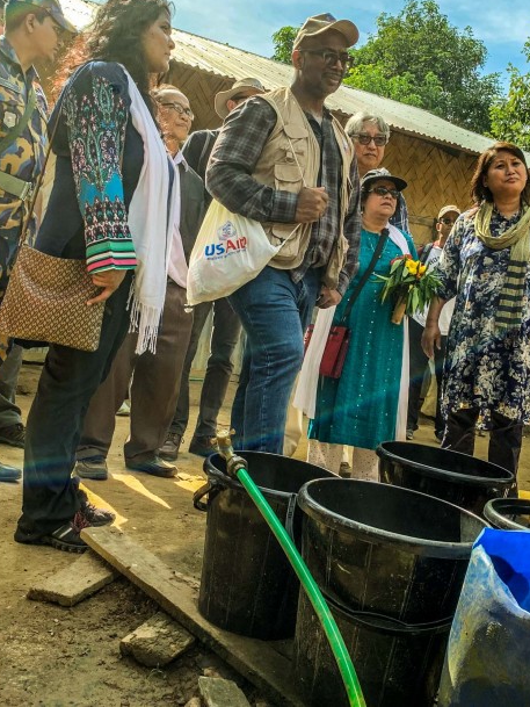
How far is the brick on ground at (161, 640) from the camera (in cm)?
210.0
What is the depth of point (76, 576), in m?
2.418
